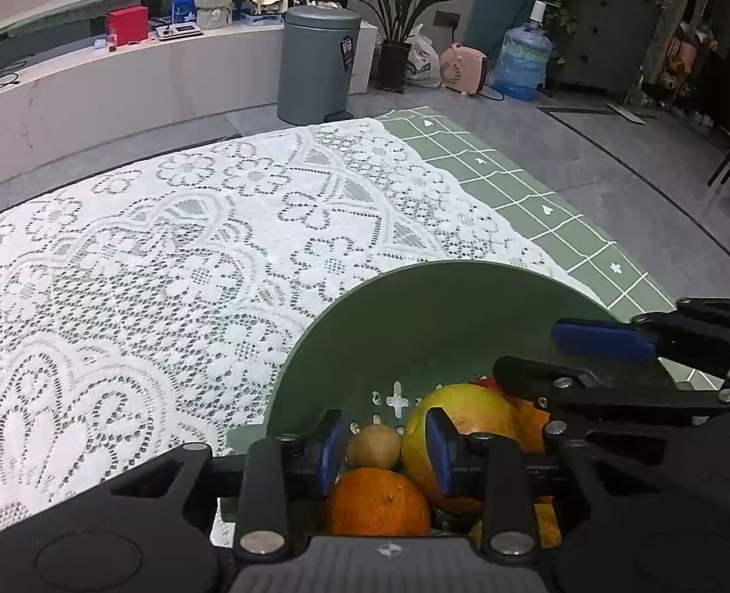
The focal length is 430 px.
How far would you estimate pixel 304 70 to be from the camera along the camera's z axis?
1.230m

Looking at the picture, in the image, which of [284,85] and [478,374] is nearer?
[478,374]

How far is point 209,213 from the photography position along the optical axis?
33.2 cm

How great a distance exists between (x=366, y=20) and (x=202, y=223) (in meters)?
1.691

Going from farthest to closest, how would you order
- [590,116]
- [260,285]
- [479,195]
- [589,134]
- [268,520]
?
1. [590,116]
2. [589,134]
3. [479,195]
4. [260,285]
5. [268,520]

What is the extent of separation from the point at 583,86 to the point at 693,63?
2.605 meters

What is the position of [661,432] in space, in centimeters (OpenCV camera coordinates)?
(8.2, 3.7, 9.3)

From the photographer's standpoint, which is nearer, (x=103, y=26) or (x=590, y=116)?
(x=103, y=26)

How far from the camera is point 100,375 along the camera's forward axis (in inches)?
8.58

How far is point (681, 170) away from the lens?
1.953 m

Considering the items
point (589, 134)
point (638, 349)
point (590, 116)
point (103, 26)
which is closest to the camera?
point (638, 349)

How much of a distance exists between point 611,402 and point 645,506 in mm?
65

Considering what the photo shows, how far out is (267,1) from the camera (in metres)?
1.265

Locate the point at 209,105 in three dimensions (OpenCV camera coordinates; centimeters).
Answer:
(-54.6, -66.4, 130.6)

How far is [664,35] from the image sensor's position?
274.3cm

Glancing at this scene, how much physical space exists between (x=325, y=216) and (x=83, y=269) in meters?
0.202

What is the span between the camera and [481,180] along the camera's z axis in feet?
1.425

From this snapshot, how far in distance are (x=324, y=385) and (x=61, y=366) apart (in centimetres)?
18.0

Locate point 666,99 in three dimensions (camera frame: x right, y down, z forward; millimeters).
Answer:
(3043, -2090, 3215)

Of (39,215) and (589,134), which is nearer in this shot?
(39,215)

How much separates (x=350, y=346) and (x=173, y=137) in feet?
4.418

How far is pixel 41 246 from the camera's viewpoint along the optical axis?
0.282m

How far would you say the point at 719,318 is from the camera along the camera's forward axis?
0.132 meters
